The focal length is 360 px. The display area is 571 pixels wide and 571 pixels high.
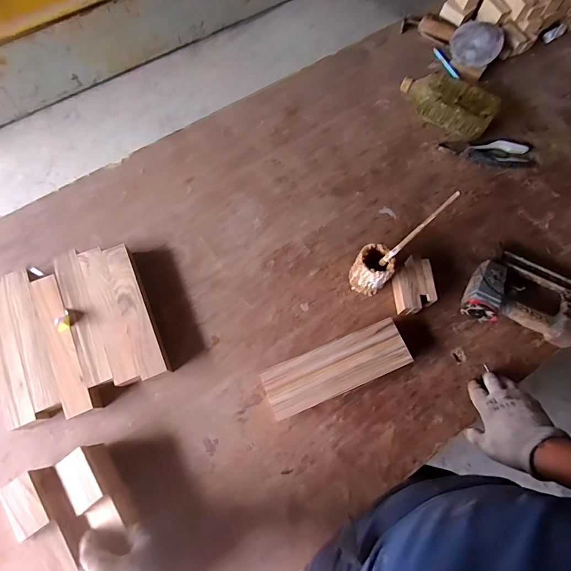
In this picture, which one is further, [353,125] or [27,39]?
[27,39]

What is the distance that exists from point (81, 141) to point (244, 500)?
1.632m

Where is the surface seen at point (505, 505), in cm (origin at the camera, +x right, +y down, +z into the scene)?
(18.3, 18.3, 30.3)

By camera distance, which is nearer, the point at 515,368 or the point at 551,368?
the point at 515,368

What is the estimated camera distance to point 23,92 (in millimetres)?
1549

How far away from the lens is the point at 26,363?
602 millimetres

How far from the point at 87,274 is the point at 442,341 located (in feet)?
2.153

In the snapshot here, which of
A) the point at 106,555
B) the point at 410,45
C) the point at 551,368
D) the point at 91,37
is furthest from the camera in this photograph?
the point at 91,37

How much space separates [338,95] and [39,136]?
56.93 inches

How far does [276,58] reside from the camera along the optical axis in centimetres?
178.5

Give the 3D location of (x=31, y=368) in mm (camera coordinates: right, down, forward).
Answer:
(-419, 137, 601)

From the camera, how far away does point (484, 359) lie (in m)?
0.666

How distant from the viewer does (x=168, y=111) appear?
1.703 metres

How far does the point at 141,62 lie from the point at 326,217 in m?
1.557

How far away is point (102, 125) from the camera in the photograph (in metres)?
1.627

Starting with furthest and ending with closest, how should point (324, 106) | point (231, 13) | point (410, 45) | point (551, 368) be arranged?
point (231, 13) → point (551, 368) → point (410, 45) → point (324, 106)

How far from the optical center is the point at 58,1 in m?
1.393

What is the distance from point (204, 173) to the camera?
0.768 metres

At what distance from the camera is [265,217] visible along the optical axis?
0.749 meters

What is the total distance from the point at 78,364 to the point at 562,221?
0.970m

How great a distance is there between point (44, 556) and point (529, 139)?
3.944 feet

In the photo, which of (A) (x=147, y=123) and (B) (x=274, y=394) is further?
(A) (x=147, y=123)

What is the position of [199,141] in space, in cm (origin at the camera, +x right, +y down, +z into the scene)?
(-18.5, -30.9, 78.4)
